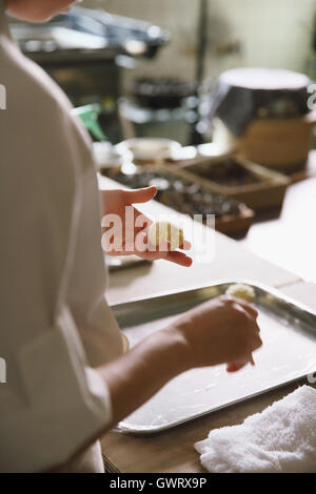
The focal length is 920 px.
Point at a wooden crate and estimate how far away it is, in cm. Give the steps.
Pixel: (251, 191)
Edge pixels: (181, 168), (284, 193)
Apparent size = √((284 − 181)² + (193 − 168)²) = 106 px
Actual size ≈ 21.6 cm
Depth = focal length × actual size ÷ apparent size = 920 × 21.6 ÷ 106 = 187.5 cm
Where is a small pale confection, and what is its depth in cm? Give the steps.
Pixel: (165, 234)
Edge pixels: (149, 230), (183, 239)
Apparent size = √((183 − 149)² + (239 − 230)²) = 35 px
Actual size ≈ 4.6 cm
Depth = focal length × actual size ÷ apparent size = 920 × 4.6 ÷ 35 = 120.9 cm
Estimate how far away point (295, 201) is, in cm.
198.2
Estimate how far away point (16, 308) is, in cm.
81.5
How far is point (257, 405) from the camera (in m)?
1.107
